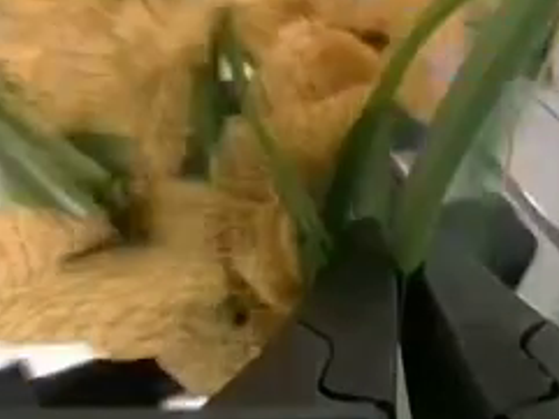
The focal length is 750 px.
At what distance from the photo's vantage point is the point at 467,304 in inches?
3.05

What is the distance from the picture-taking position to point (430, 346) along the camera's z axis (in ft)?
0.26

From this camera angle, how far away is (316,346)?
6.9cm

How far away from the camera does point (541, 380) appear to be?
0.06m

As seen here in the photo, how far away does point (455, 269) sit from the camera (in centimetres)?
8.6

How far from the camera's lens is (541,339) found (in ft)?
0.23

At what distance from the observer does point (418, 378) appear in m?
0.09

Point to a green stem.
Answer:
(490,82)

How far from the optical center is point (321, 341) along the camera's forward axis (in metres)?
0.07
